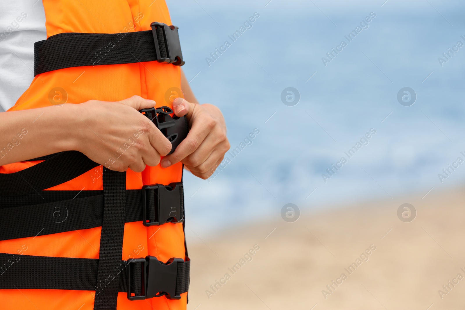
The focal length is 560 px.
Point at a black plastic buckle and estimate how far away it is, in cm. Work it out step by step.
Location: (155, 278)
Endpoints: (127, 283), (177, 274)
Span in pixels = √((177 - 127)² + (283 - 274)²) = 51 px
Physical span ≈ 6.3 cm
Depth = focal length · physical span / span in pixels = 560 · 6.3 / 51 = 69.2 cm
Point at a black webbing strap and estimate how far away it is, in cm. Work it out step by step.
Location: (108, 48)
Endpoints: (34, 54), (179, 43)
Span in pixels = √((179 - 34)² + (54 - 43)²) = 145 px
Physical span ≈ 17.8 cm
Depth = focal length · physical span / span in pixels = 560 · 17.8 / 145 = 68.7 cm
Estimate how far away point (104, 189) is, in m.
0.68
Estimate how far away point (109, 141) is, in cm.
63.9
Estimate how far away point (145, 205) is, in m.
0.69
